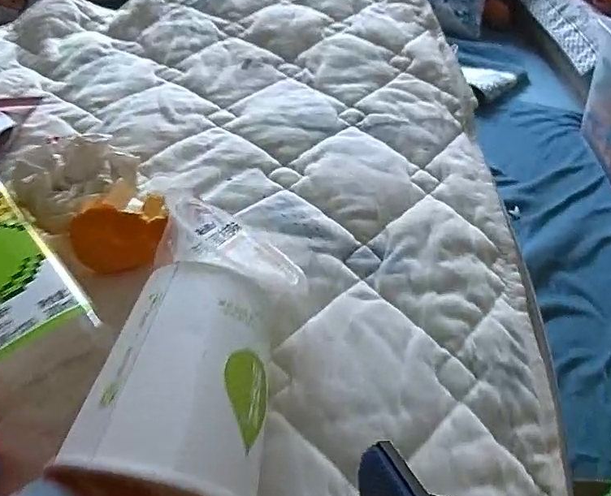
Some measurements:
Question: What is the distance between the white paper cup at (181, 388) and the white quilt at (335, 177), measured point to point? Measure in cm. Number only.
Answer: 18.4

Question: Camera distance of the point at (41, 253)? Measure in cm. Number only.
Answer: 18.5

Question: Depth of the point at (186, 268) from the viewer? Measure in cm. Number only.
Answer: 17.6

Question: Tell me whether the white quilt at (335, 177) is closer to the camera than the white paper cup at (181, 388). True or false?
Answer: false

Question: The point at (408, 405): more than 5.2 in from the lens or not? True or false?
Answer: true

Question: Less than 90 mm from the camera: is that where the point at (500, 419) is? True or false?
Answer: false

